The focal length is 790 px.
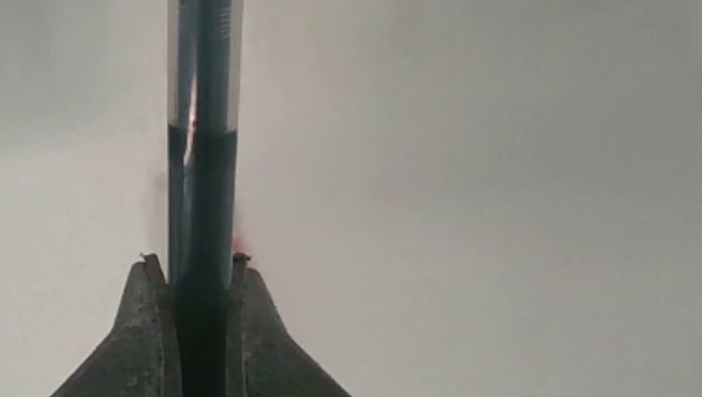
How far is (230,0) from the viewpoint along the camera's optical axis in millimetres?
101

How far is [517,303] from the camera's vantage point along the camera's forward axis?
22.5 centimetres

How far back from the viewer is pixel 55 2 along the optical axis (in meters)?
0.290

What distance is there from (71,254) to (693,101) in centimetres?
20.9

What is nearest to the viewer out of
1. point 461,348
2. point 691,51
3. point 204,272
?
point 204,272

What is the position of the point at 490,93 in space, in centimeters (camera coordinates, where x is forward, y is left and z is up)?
(22.7, -3.7, 2.9)

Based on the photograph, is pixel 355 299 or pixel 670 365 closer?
pixel 670 365

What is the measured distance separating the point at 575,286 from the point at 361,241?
6.1 centimetres

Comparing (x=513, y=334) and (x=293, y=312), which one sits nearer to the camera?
(x=513, y=334)

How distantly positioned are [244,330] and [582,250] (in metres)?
0.135

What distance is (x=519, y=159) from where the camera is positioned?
0.224m

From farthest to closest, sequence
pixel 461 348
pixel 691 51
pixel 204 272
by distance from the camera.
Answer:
1. pixel 461 348
2. pixel 691 51
3. pixel 204 272

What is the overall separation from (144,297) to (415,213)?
0.420 feet

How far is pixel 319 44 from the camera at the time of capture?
0.247 meters

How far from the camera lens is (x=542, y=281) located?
0.728 ft

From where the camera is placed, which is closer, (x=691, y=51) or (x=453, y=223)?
(x=691, y=51)

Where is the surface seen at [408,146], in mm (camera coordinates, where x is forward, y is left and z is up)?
(236, -16, 15)

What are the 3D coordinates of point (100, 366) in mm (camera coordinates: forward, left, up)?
(90, 30, -20)

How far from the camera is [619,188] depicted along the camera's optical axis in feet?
0.706

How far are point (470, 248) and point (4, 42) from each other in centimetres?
20.3

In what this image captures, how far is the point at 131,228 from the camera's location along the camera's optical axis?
0.275 metres

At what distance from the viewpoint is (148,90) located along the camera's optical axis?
273mm
